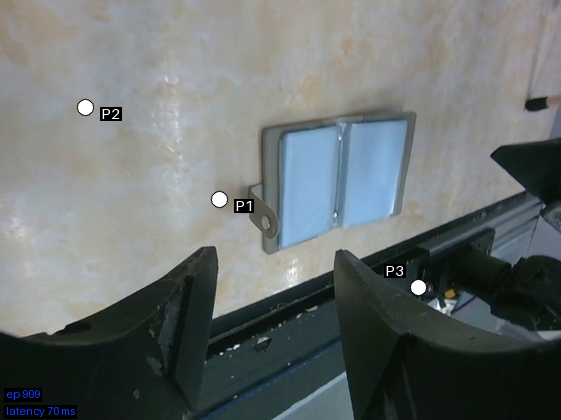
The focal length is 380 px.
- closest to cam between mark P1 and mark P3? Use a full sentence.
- Between mark P1 and mark P3, the lens is nearest to mark P1.
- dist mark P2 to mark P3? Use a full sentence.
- From mark P2 to mark P3 it is 451 mm.
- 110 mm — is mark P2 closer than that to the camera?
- No
